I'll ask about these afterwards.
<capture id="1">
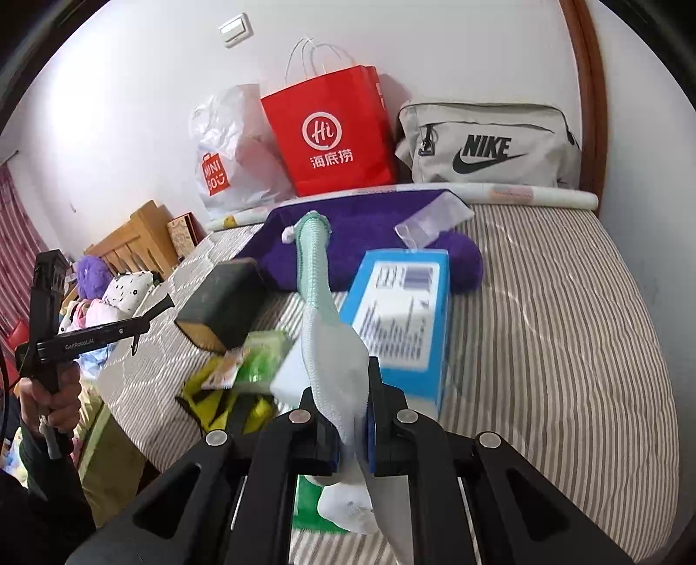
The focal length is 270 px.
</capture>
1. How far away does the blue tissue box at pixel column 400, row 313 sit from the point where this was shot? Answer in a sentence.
Seen from the camera, the blue tissue box at pixel column 400, row 313 lies at a depth of 21.2 cm.
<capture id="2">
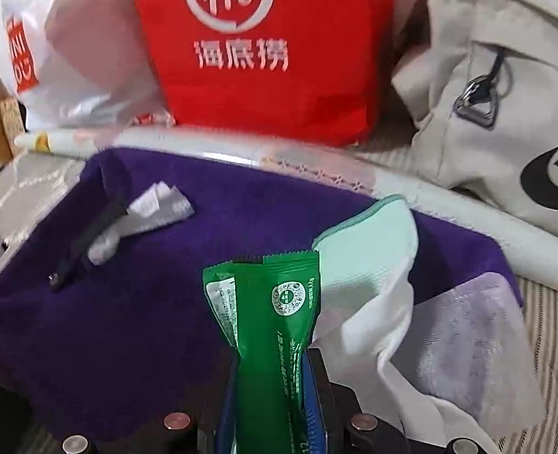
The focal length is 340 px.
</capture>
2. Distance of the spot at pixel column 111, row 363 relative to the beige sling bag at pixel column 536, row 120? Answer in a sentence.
The spot at pixel column 111, row 363 lies at a distance from the beige sling bag at pixel column 536, row 120 of about 32.9 cm.
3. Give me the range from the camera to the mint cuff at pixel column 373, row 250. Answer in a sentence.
The mint cuff at pixel column 373, row 250 has a depth from the camera of 18.0 cm.
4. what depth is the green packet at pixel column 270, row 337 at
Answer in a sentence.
The green packet at pixel column 270, row 337 appears at a camera distance of 12.1 cm.
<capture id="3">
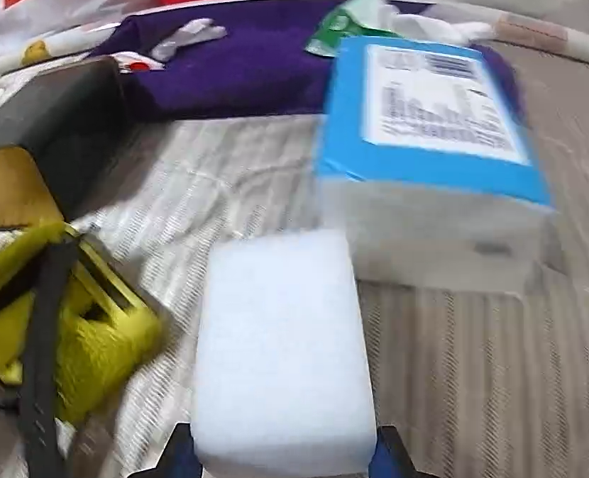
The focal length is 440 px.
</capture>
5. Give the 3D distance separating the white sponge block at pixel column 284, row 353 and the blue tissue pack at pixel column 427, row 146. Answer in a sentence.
The real-world distance between the white sponge block at pixel column 284, row 353 and the blue tissue pack at pixel column 427, row 146 is approximately 9.6 cm.
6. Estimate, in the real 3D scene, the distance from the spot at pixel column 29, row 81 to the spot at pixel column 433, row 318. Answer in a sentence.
The spot at pixel column 29, row 81 and the spot at pixel column 433, row 318 sit about 31.6 cm from each other.
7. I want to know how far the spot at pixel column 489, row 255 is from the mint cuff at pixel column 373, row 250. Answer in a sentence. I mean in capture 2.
From the spot at pixel column 489, row 255 to the mint cuff at pixel column 373, row 250 it is 7.9 cm.
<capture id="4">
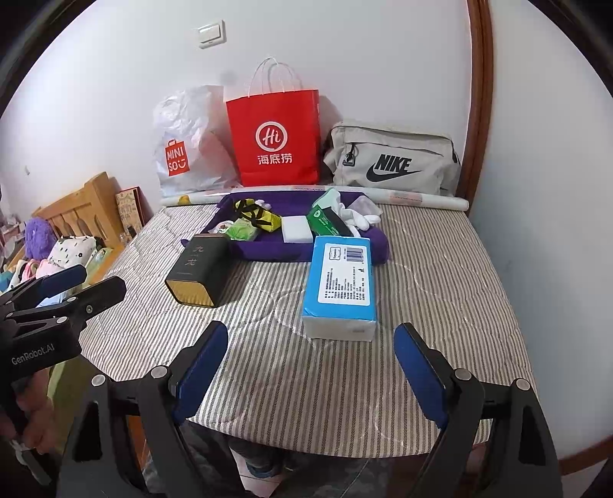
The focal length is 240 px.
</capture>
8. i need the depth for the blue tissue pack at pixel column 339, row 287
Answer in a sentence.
The blue tissue pack at pixel column 339, row 287 has a depth from the camera of 30.1 cm.
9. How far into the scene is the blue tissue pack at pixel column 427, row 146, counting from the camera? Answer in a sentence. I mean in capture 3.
The blue tissue pack at pixel column 427, row 146 appears at a camera distance of 15.9 cm.
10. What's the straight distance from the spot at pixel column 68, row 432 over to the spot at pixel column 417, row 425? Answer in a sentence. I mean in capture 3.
The vector from the spot at pixel column 68, row 432 to the spot at pixel column 417, row 425 has a length of 13.9 cm.
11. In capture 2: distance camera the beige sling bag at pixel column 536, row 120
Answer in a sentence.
The range from the camera to the beige sling bag at pixel column 536, row 120 is 17.2 cm.
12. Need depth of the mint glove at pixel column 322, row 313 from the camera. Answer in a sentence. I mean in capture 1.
The depth of the mint glove at pixel column 322, row 313 is 9.7 cm.
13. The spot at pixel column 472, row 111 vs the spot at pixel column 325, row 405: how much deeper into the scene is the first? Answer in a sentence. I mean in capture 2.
Depth-wise, the spot at pixel column 472, row 111 exceeds the spot at pixel column 325, row 405 by 12.2 cm.
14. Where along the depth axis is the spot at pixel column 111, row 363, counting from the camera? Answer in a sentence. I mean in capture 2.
The spot at pixel column 111, row 363 lies at roughly 18.2 cm from the camera.
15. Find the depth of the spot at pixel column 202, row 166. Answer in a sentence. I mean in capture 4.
The camera's distance to the spot at pixel column 202, row 166 comes out to 56.5 cm.
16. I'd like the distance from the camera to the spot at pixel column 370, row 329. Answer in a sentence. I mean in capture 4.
From the lens, the spot at pixel column 370, row 329 is about 27.8 cm away.
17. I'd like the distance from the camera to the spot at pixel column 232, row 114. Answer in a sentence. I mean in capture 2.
The spot at pixel column 232, row 114 appears at a camera distance of 32.5 cm.
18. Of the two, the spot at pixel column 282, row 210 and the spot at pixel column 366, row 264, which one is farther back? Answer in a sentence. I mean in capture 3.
Between the spot at pixel column 366, row 264 and the spot at pixel column 282, row 210, the one that lies farther from the camera is the spot at pixel column 282, row 210.
